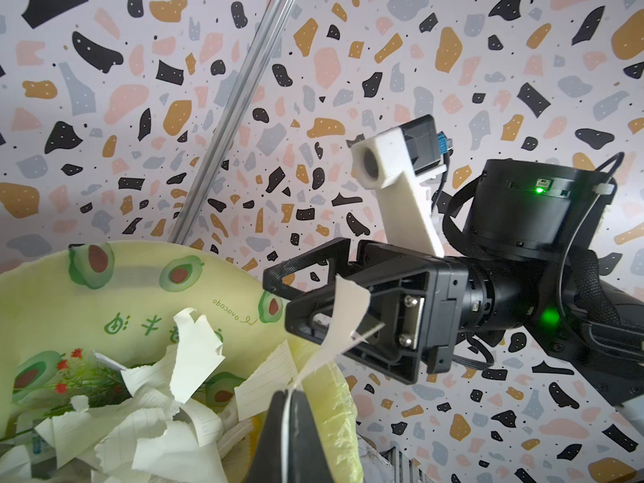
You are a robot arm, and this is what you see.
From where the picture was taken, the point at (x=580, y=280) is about 19.7 centimetres away.
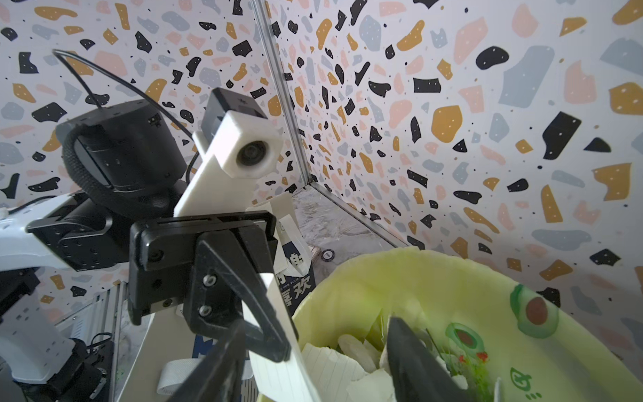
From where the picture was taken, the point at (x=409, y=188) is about 56.0 centimetres away.
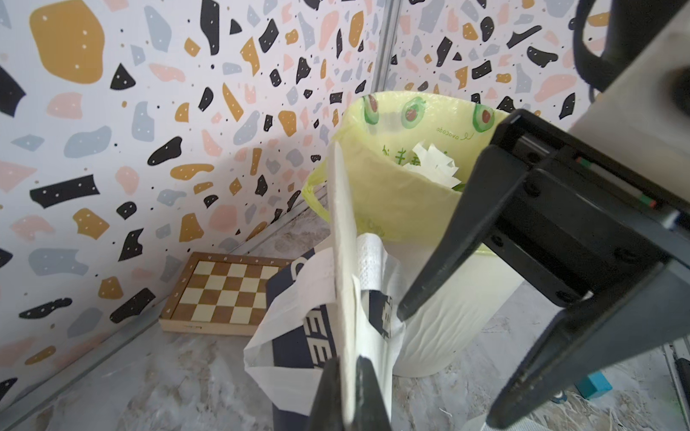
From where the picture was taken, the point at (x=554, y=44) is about 55.8 centimetres away.
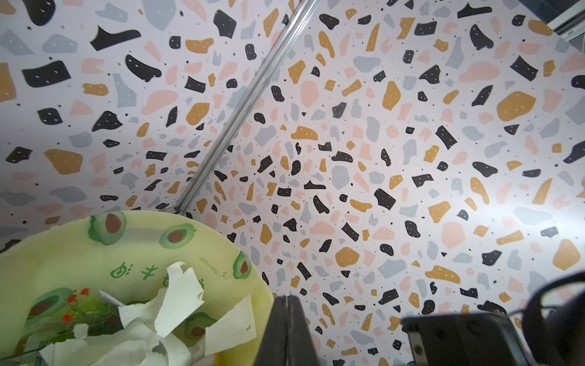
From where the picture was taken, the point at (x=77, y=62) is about 28.0 centimetres away.
